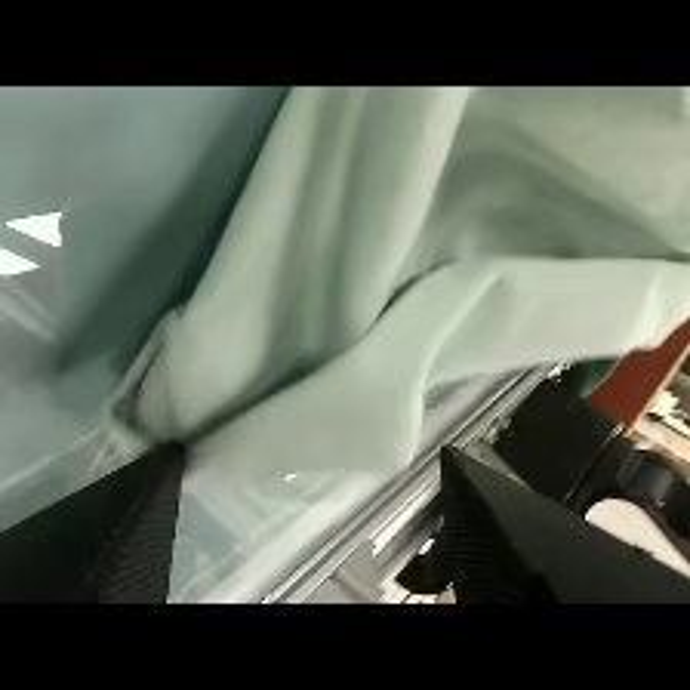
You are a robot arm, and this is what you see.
Prompt: Checking: how far is the point at (528, 448) from my camera right now?
Response: approximately 59.8 centimetres

Prompt: Checking: how far is the point at (377, 509) from my camera right now?
Response: approximately 45.7 centimetres

Prompt: Checking: how far is the point at (29, 491) from my camera right now?
Response: approximately 17.8 centimetres

Prompt: Checking: how far is the point at (41, 392) from my camera right now?
Response: approximately 16.3 centimetres

